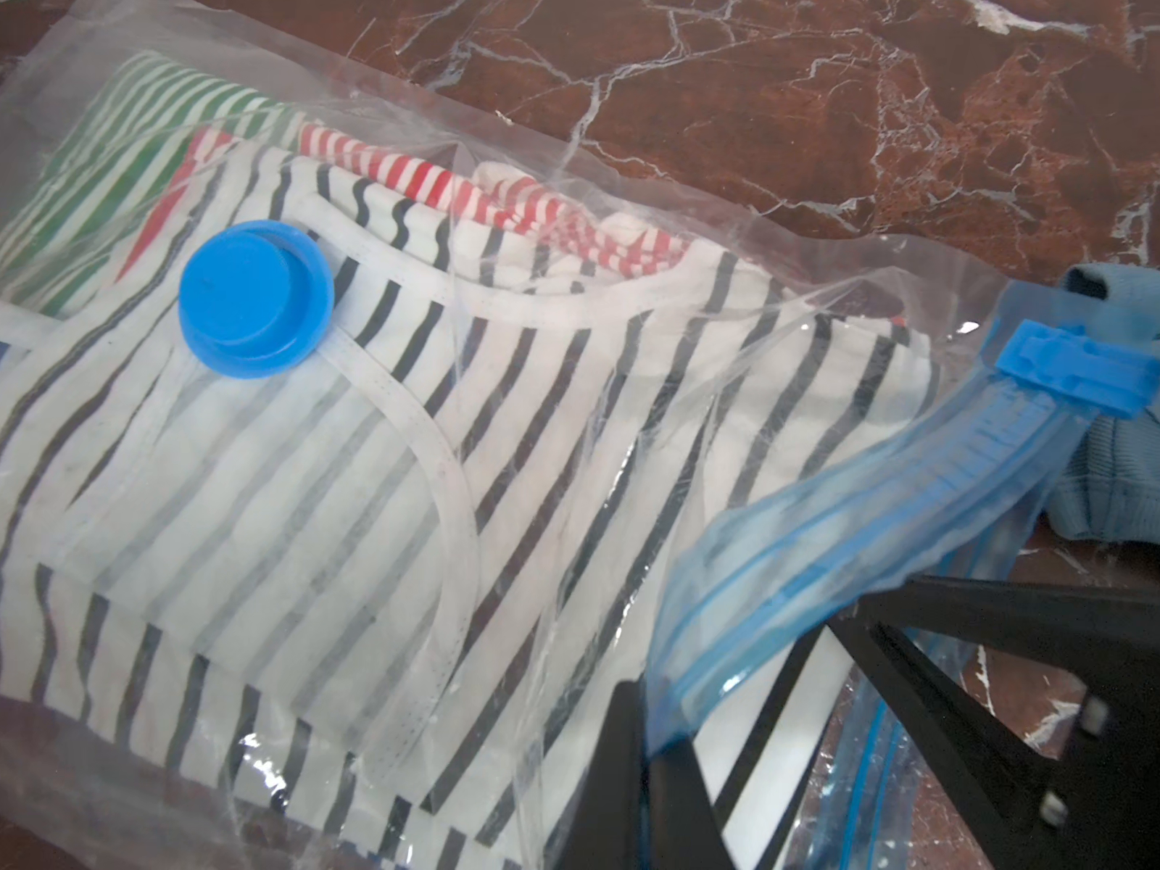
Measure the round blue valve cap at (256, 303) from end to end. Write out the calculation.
Physical size ≈ 5.4 cm
Edge pixels: (253, 221), (259, 378)
Size in pixels = √((259 - 253)² + (378 - 221)²) = 157 px
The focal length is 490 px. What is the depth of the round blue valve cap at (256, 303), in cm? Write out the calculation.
Depth = focal length · physical size / size in pixels = 490 · 5.4 / 157 = 16.9 cm
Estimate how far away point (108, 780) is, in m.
0.16
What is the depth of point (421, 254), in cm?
19.4
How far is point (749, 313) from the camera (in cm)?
19.9
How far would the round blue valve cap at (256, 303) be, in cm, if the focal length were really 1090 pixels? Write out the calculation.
Depth = focal length · physical size / size in pixels = 1090 · 5.4 / 157 = 37.5 cm
